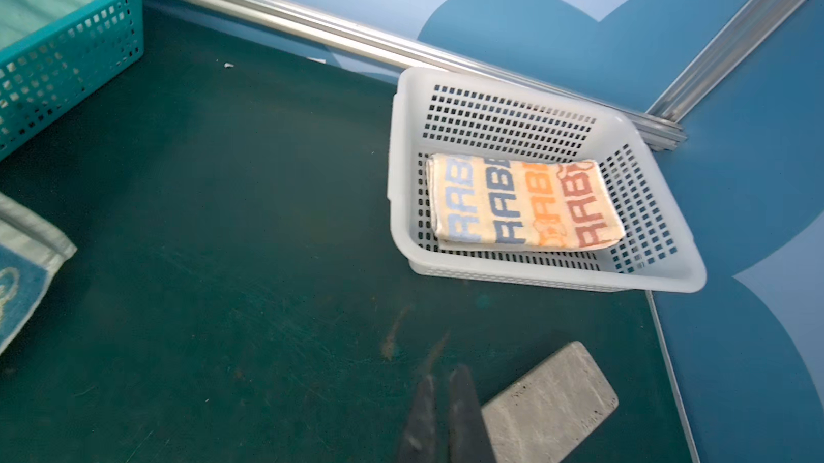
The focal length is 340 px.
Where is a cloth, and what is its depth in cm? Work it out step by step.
Pixel: (507, 204)
Endpoints: (429, 201), (612, 204)
Size in the image = sqrt((612 - 429)^2 + (204 - 201)^2) = 183 px
Physical size: about 25.4 cm
Depth = focal length * physical size / size in the image = 340 * 25.4 / 183 = 47.2 cm
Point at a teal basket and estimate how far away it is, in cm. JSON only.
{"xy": [43, 73], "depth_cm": 34.4}
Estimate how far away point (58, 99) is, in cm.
37.2
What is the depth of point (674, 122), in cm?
54.0
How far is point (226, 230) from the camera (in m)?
0.371
